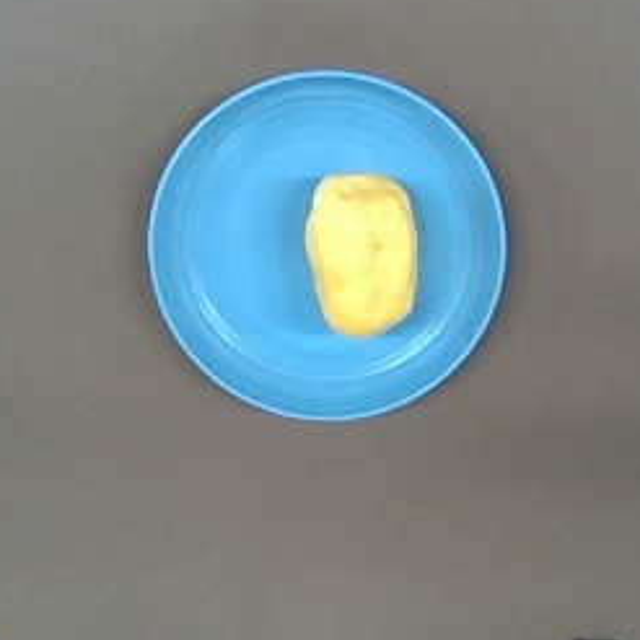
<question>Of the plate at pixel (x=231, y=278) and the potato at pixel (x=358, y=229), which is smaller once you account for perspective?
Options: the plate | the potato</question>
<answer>the potato</answer>
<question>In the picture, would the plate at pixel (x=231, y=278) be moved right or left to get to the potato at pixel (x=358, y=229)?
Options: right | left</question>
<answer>right</answer>
